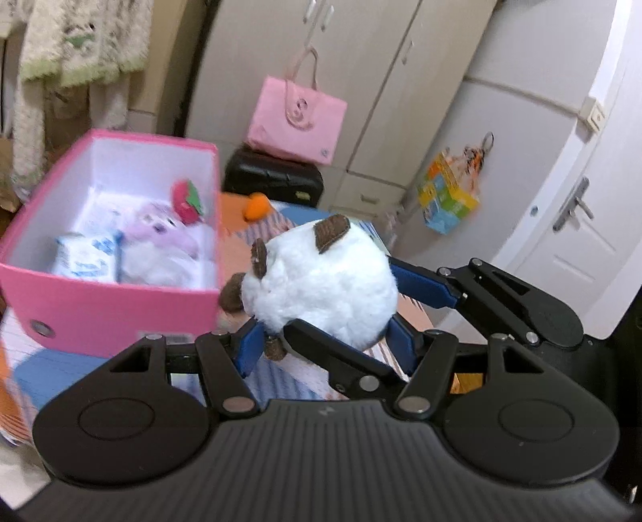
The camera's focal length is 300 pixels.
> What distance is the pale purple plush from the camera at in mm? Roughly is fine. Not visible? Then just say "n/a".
323 mm.
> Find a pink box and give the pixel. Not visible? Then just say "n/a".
(108,297)
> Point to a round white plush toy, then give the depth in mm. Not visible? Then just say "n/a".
(321,285), 136 mm
